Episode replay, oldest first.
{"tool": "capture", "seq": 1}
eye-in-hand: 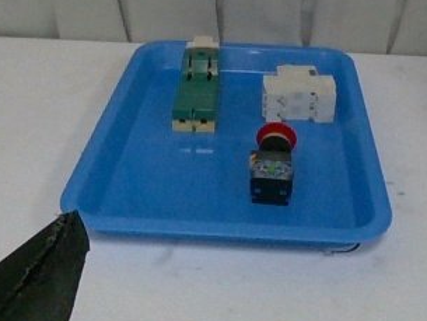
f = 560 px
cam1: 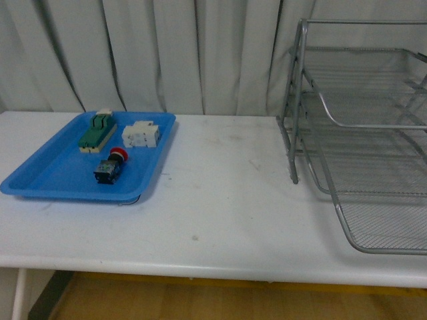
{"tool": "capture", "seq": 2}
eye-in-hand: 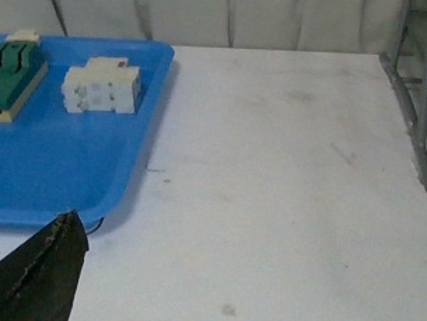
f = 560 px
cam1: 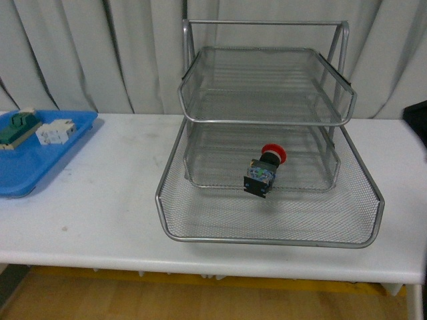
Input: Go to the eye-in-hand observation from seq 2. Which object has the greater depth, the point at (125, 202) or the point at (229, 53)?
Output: The point at (229, 53)
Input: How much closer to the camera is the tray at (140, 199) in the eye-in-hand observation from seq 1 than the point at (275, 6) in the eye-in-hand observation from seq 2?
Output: 7.3 inches
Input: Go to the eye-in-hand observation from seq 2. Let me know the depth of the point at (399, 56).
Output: 27.9 inches
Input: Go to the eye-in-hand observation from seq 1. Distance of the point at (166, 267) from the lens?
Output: 17.4 inches
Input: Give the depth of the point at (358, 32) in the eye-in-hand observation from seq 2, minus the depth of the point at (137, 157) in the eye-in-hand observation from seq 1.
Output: 5.9 inches
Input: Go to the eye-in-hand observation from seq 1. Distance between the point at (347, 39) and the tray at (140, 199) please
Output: 14.2 inches
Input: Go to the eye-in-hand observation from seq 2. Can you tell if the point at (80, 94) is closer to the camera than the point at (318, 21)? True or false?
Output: True
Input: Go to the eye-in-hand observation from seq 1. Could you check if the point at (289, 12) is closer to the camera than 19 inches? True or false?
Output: False
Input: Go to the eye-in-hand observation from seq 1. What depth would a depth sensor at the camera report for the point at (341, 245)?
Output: 17.3 inches
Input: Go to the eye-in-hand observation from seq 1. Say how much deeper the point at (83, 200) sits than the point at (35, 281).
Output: 15.0 inches
